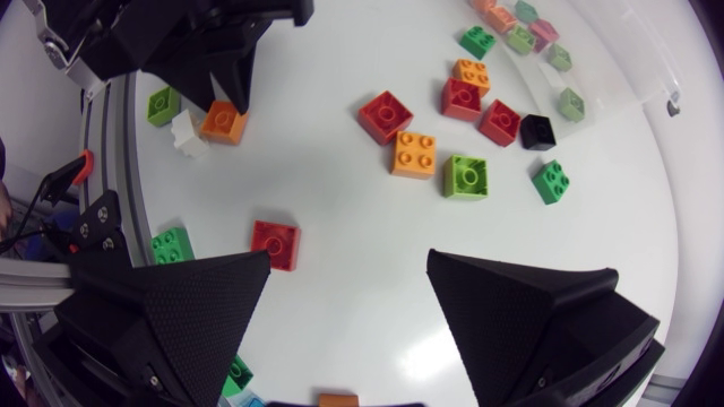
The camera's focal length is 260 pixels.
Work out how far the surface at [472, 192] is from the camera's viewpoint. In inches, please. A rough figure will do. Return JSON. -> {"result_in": 8}
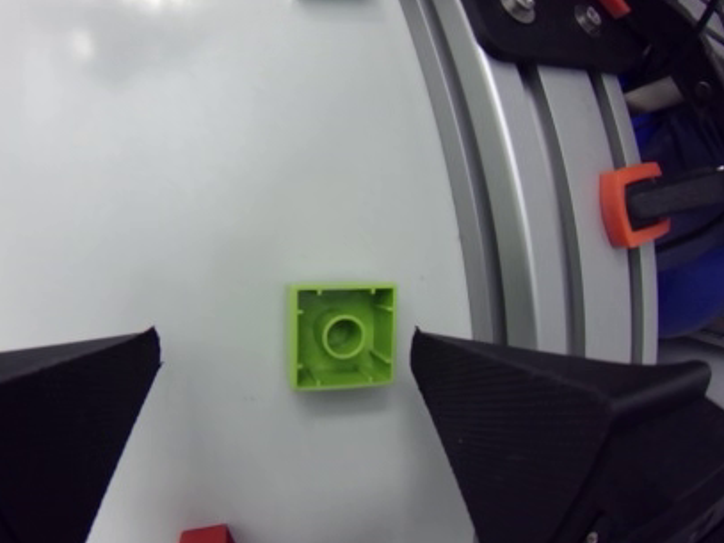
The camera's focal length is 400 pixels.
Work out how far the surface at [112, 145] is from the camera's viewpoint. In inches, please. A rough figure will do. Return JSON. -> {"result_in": 5}
